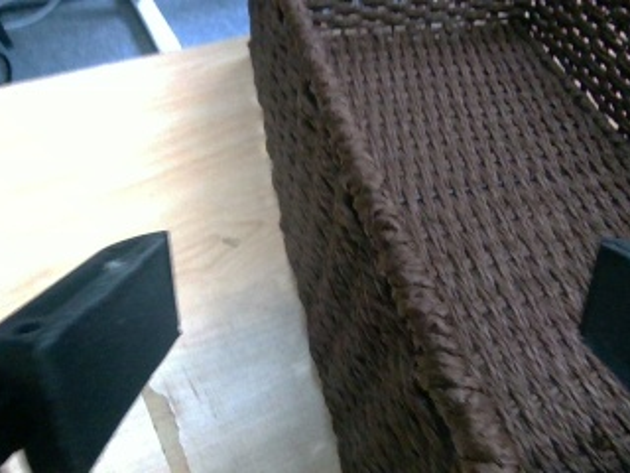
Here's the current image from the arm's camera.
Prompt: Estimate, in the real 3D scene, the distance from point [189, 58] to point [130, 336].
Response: Approx. 320 millimetres.

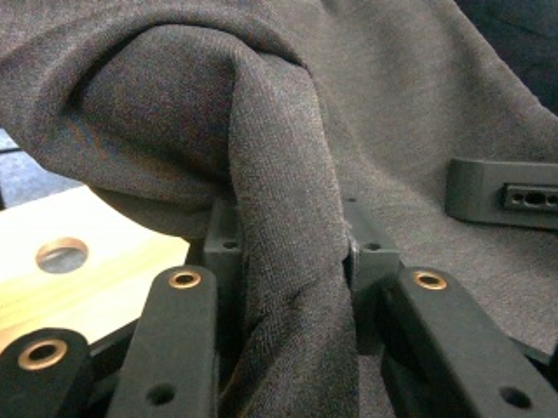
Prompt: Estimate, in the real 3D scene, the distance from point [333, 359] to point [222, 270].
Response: Approx. 28 millimetres.

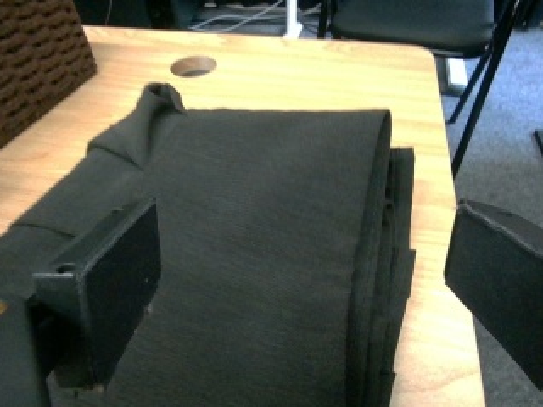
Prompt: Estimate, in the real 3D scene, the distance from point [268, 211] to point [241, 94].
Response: Approx. 198 millimetres.

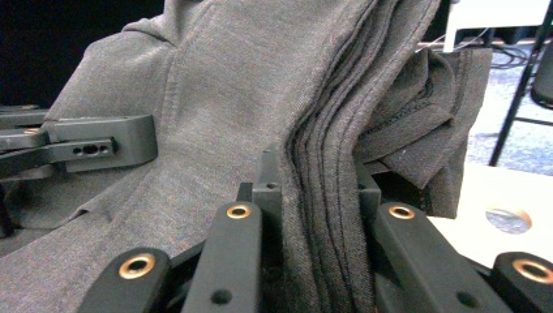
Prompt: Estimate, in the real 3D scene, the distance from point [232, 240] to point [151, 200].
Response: Approx. 66 millimetres.

